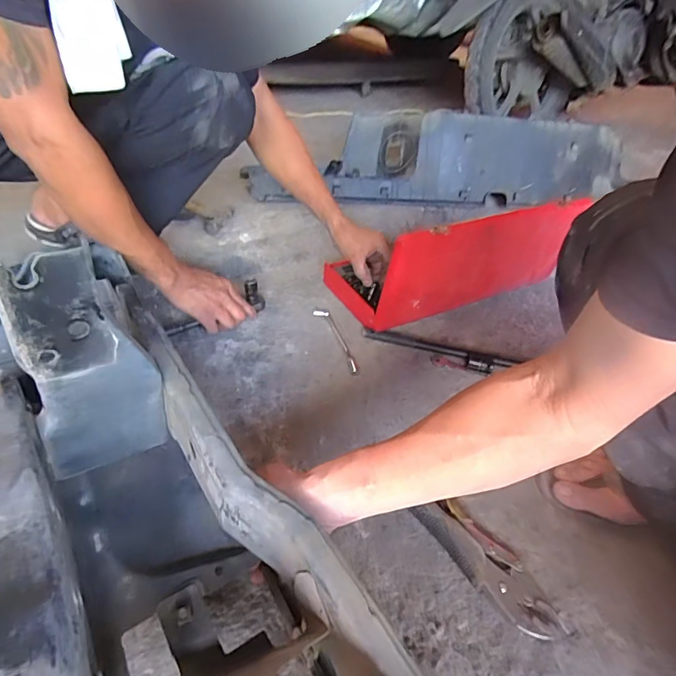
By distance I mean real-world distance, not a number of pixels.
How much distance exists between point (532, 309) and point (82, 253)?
804mm

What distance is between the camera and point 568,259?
382 millimetres

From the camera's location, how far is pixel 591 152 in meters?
1.262

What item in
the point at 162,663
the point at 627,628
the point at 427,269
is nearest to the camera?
the point at 162,663

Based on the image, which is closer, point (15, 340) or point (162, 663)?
point (15, 340)

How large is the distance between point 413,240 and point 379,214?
19.09 inches

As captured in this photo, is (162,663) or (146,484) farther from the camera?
(146,484)

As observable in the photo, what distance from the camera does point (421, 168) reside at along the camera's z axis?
1.150 metres

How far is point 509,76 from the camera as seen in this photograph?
1.530 m

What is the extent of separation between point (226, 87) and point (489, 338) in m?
0.588

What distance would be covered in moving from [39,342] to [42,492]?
0.407ft

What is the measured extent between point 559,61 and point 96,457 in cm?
157.5

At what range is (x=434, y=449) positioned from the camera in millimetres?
394

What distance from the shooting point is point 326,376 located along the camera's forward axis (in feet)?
2.375

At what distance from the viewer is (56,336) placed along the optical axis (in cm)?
39.7

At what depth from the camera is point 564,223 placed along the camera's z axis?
2.778 ft

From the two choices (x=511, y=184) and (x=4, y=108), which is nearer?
(x=4, y=108)

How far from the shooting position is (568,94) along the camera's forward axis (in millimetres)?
1645

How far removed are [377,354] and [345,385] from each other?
0.095m

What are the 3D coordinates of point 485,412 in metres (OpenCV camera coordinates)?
(0.122, 0.062, 0.385)

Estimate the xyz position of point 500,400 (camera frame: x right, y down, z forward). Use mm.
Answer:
(134, 52, 381)

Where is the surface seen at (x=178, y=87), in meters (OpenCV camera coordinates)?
(-0.211, -0.332, 0.617)

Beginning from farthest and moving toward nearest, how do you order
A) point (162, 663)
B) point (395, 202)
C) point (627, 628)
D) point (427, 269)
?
point (395, 202)
point (427, 269)
point (627, 628)
point (162, 663)
